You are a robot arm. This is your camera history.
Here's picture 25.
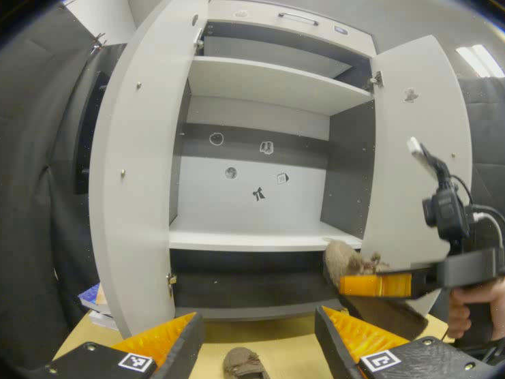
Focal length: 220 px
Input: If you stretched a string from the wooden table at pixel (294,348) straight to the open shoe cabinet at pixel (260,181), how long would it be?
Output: About 56.7 centimeters.
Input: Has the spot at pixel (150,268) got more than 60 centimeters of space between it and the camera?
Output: no
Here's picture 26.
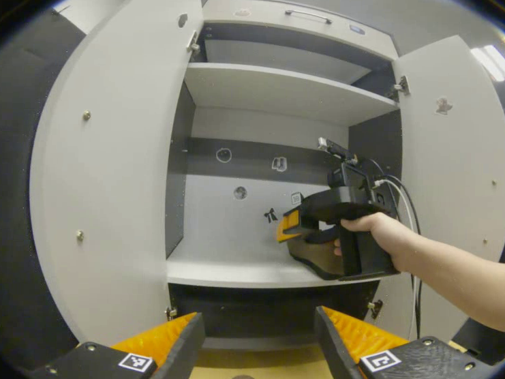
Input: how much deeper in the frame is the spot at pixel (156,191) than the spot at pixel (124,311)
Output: About 12.2 centimeters.
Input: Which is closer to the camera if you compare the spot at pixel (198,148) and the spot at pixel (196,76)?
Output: The spot at pixel (196,76) is closer.
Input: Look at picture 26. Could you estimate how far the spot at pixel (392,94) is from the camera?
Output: Roughly 40.7 centimeters.
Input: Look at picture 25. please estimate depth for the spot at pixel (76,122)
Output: Its depth is about 20.8 centimeters.
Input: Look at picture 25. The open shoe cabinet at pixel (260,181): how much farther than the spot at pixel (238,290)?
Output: By about 16.3 centimeters.
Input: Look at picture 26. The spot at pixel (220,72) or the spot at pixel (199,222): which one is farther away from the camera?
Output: The spot at pixel (199,222).
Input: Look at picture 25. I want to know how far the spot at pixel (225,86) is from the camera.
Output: About 55.6 centimeters.
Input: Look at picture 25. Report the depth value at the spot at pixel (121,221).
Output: Maybe 18.9 centimeters.
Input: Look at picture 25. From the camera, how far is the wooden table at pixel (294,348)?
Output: The wooden table at pixel (294,348) sits about 40.2 centimeters away.
